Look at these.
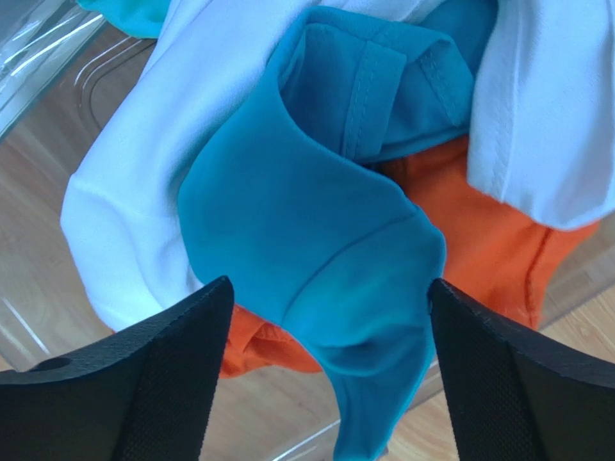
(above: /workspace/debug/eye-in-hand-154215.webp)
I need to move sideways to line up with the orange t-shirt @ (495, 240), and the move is 0.067 m to the right.
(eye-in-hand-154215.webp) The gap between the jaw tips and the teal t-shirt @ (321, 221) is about 0.024 m.
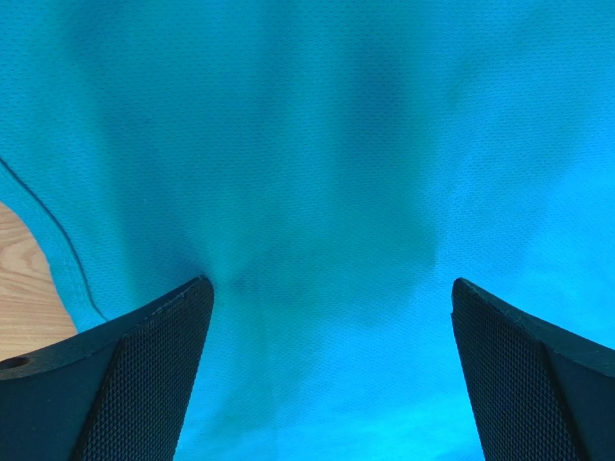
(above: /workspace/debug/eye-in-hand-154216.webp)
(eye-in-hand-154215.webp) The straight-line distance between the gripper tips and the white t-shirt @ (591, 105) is 0.105 m.
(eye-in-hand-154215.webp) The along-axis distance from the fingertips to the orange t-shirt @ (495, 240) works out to 0.026 m.
